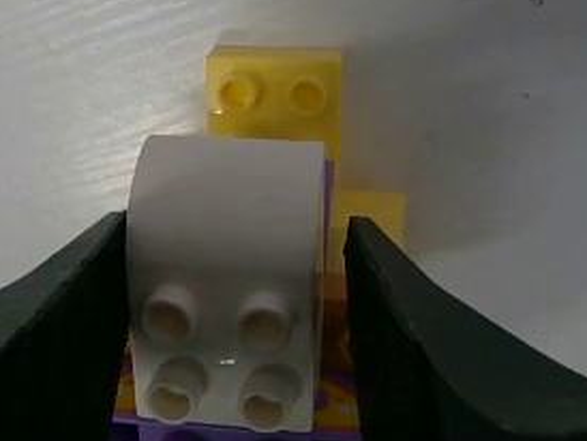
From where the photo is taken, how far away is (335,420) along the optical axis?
14.7 cm

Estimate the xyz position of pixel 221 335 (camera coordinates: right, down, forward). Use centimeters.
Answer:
(-1.2, 1.8, 13.8)

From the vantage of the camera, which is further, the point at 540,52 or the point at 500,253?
the point at 500,253

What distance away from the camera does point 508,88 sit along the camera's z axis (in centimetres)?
19.4

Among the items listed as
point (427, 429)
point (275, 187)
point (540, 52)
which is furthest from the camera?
point (540, 52)

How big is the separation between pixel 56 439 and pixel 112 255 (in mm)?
37

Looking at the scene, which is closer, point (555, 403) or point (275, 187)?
point (555, 403)

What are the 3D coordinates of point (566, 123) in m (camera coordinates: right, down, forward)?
(0.064, -0.023, 0.196)

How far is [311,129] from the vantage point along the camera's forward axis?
190 millimetres

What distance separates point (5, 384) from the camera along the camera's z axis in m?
0.082

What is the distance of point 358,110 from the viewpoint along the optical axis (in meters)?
0.201

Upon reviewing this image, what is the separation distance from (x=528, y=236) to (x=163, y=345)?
0.108m

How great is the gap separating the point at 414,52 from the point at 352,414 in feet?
0.285

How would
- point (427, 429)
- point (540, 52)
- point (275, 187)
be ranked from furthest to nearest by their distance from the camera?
point (540, 52)
point (275, 187)
point (427, 429)

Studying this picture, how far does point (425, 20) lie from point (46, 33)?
91 millimetres

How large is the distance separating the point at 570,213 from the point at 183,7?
106 millimetres

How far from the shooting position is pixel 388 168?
8.13 inches

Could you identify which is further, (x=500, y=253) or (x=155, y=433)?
(x=500, y=253)

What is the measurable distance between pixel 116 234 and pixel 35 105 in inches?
3.56

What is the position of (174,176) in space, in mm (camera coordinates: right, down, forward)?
(-19, -7, 134)

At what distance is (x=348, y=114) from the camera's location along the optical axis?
0.660 ft

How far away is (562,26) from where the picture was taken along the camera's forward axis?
18.6 centimetres

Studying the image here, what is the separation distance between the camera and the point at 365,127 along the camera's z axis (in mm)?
202
